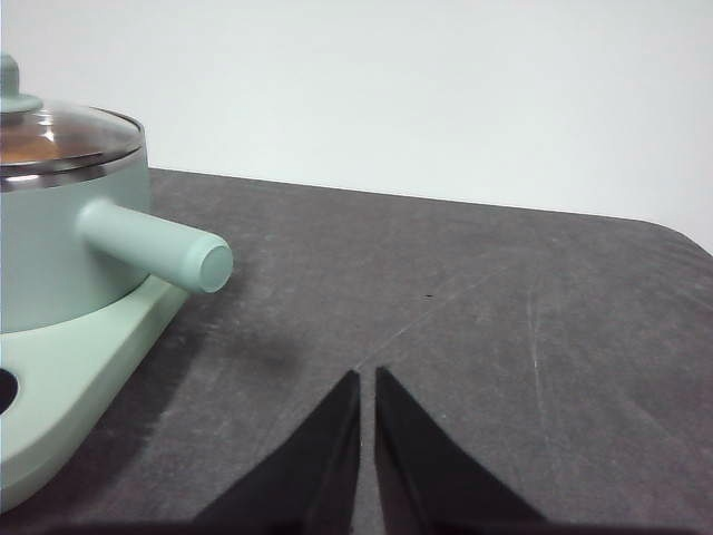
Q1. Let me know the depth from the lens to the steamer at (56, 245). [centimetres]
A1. 26.5 cm.

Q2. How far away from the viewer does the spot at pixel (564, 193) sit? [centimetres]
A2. 70.2 cm.

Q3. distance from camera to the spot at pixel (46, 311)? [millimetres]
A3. 276 mm.

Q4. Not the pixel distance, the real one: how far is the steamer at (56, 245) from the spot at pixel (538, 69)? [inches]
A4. 22.8 in.

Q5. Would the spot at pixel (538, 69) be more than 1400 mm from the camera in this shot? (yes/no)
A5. No.

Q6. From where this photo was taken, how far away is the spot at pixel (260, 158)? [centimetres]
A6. 70.9 cm.

